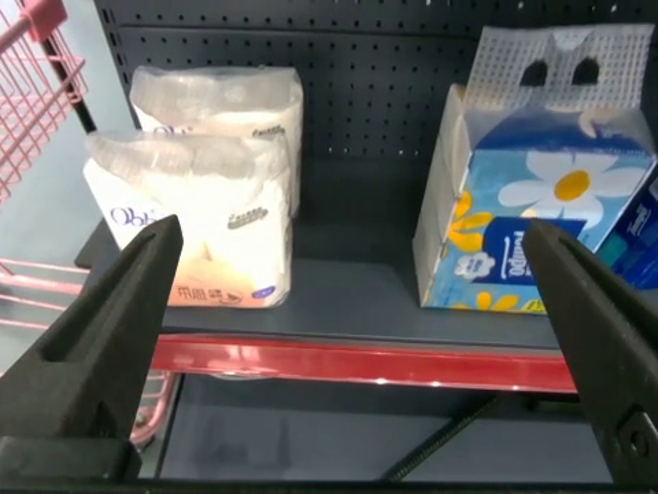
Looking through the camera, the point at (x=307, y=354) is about 43.6 centimetres away.
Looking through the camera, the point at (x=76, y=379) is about 7.1 centimetres away.
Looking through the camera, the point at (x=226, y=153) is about 37.9 centimetres away.
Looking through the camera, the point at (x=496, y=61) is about 32.0 centimetres away.
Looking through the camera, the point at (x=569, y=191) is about 34.5 centimetres away.
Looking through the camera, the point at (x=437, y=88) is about 54.2 centimetres away.
